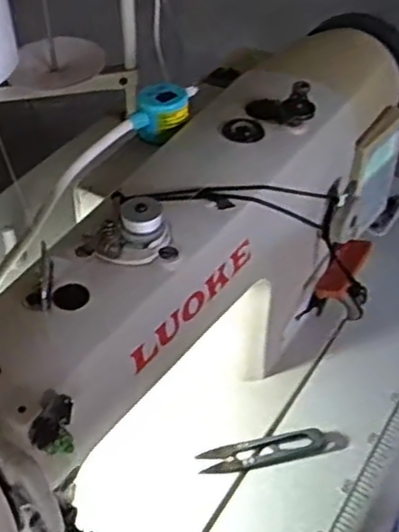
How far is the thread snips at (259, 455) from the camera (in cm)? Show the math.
Opposite edges: (201, 470), (328, 443)
Physical size: about 10.4 cm
Apparent size = sqrt((328 - 201)^2 + (470 - 443)^2) = 130 px
Focal length: about 720 px
Depth = focal length * physical size / apparent size = 720 * 10.4 / 130 = 57.6 cm
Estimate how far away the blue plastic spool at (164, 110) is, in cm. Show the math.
Opposite edges: (160, 82), (160, 144)
Physical size: about 4.8 cm
Apparent size = 144 - 82 = 62 px
Depth = focal length * physical size / apparent size = 720 * 4.8 / 62 = 55.7 cm
